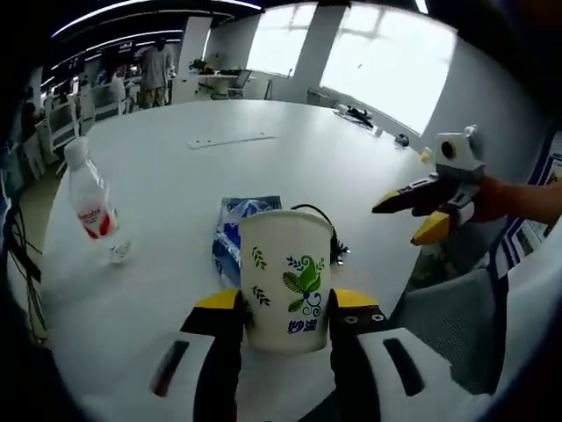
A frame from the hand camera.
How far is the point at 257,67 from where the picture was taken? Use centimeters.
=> approx. 325.9 centimeters
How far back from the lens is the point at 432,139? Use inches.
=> approx. 63.4 inches
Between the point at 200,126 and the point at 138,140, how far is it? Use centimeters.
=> approx. 23.0 centimeters
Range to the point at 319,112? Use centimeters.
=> approx. 118.5 centimeters
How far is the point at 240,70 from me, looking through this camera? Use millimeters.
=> approx. 2619 millimeters
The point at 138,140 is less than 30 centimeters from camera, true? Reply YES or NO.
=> NO
